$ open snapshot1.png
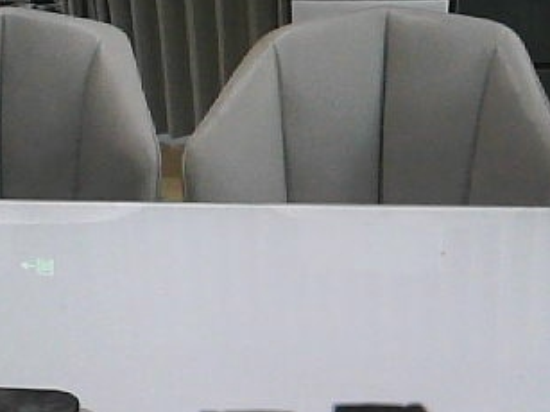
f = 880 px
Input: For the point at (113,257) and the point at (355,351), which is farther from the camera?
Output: The point at (113,257).
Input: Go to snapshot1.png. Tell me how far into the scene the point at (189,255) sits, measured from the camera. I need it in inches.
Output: 30.5 in.
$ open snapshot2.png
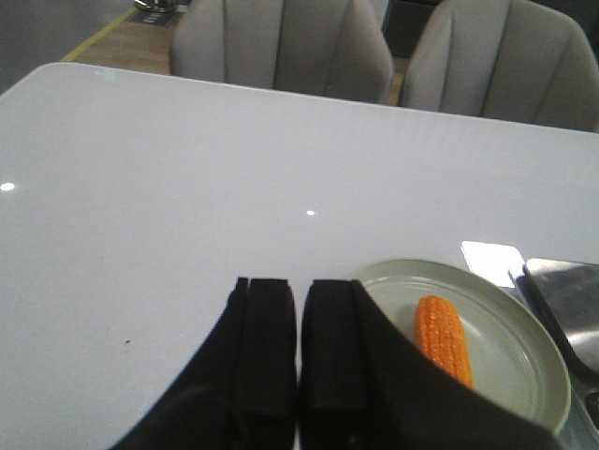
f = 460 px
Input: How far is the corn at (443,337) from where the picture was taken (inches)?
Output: 14.5 in.
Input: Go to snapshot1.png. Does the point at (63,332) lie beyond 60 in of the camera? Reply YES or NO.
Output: NO.
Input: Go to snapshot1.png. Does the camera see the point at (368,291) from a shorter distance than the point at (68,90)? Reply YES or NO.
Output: YES.
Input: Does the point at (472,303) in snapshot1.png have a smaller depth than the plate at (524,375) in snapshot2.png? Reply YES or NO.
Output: NO.
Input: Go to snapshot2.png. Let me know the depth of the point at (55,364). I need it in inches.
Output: 13.9 in.
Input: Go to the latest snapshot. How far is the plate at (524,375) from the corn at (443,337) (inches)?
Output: 3.5 in.
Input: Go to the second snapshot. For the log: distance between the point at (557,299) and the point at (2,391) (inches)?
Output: 18.3 in.
